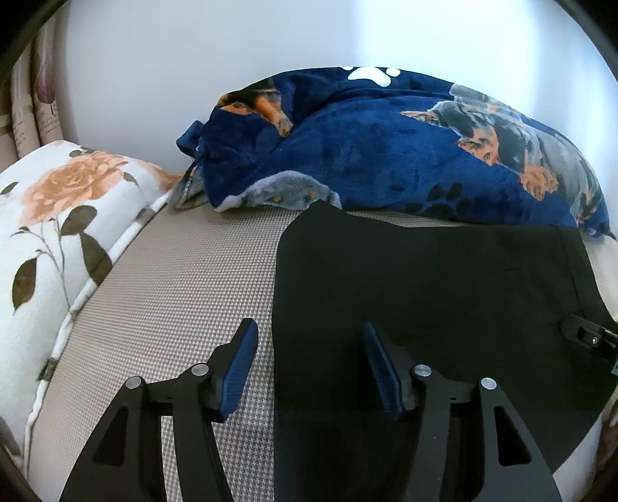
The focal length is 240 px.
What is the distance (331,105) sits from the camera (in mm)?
237

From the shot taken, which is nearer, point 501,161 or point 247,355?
point 247,355

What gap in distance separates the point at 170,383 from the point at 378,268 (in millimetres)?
129

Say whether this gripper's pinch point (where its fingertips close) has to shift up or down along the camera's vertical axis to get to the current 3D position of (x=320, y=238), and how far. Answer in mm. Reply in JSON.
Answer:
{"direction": "up", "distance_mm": 51}

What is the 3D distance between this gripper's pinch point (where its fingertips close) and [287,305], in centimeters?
1.6

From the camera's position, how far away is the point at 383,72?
248 millimetres

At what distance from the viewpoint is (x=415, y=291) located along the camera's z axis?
133 mm

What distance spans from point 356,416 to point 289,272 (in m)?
0.090

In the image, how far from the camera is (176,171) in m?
0.405

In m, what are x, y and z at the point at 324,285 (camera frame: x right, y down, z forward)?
(0.009, 0.014, 0.137)

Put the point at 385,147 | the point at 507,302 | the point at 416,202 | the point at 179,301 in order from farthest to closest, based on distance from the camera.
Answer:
the point at 416,202, the point at 385,147, the point at 179,301, the point at 507,302

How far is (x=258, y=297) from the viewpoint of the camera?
6.65 inches

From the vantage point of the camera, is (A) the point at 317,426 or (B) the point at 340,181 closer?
(A) the point at 317,426

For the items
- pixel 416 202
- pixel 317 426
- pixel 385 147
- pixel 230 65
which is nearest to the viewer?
pixel 317 426

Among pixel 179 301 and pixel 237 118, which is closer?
pixel 179 301

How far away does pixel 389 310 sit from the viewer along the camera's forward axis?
0.416 ft

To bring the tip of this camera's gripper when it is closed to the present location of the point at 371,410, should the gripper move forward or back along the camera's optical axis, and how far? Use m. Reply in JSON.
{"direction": "back", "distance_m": 0.039}

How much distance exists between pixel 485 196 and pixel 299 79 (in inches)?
10.52

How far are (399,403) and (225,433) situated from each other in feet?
0.315

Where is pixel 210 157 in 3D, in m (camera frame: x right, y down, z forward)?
(-0.111, -0.117, 0.232)

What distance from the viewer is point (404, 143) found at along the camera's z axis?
0.193 meters

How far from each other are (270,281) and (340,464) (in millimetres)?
136

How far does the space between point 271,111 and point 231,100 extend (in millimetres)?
57

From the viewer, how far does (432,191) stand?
206mm

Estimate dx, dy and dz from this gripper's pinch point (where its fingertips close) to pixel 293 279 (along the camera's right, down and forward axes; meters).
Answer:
(-0.009, -0.024, 0.010)

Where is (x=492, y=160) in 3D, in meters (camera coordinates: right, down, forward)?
(0.201, -0.112, 0.185)

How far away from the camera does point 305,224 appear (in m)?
0.172
